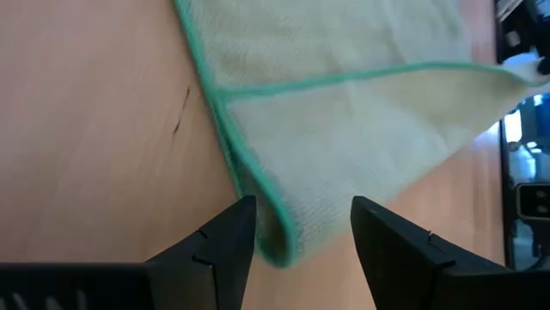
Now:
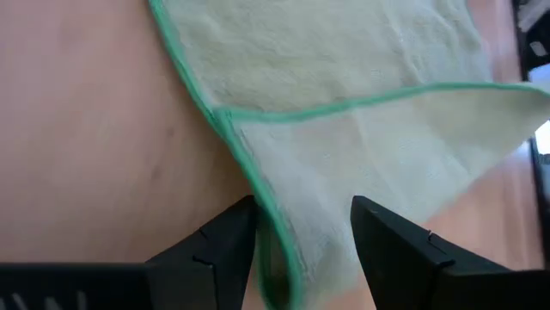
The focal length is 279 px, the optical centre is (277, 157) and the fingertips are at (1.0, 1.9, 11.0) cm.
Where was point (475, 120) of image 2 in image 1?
[455, 100]
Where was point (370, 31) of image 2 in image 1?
[365, 7]
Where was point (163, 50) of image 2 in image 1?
[178, 24]
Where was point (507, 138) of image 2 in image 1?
[480, 116]
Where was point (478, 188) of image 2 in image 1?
[451, 163]
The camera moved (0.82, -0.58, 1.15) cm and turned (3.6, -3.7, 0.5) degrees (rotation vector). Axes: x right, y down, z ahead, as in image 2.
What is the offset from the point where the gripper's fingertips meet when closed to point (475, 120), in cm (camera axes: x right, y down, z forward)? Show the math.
In image 1: (455, 100)
Lens distortion: small
Corrected for the turn = (455, 100) rotated by (-3.6, 3.7, -0.5) degrees = (479, 114)
Shift in y = 114 - 120 = -6 px, too small to triangulate
Depth ≈ 23.8 cm
Right of the camera ≈ 17.1 cm
Down from the camera ≈ -3.3 cm
Offset = (right, down, depth) - fingertips = (17.1, -3.3, 23.8) - (1.0, 1.9, 11.0) = (16.1, -5.2, 12.8) cm
Would the fingertips close on that exact spot? no
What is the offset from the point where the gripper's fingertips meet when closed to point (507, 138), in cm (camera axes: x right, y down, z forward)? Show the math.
In image 1: (480, 116)
Lens distortion: small
Corrected for the turn = (480, 116) rotated by (-3.6, 3.7, -0.5) degrees = (507, 130)
Shift in y = 130 - 138 = -8 px, too small to triangulate
Depth ≈ 25.0 cm
Right of the camera ≈ 20.9 cm
Down from the camera ≈ -1.8 cm
Offset = (right, down, depth) - fingertips = (20.9, -1.8, 25.0) - (1.0, 1.9, 11.0) = (19.9, -3.7, 14.0) cm
Would the fingertips close on that exact spot? no
